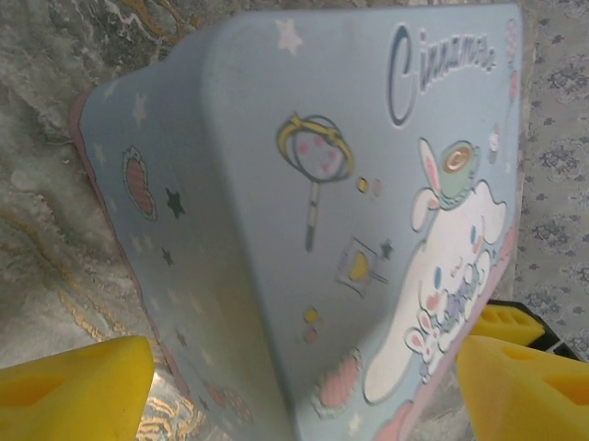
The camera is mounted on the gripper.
### What distance is the spot at pixel [306, 265] from the camera at (millimetres)? A rough figure will do. Number only.
70

### What distance is the spot at pixel [356, 225] from the camera at (millimetres)? A rough figure will do. Number only.
81

### What distance is the spot at pixel [168, 338] from the camera at (millimetres)? A rough figure will do. Number only.
120

### What distance is the spot at pixel [477, 120] from the camera at (millimetres)? A rough figure will do. Number only.
130

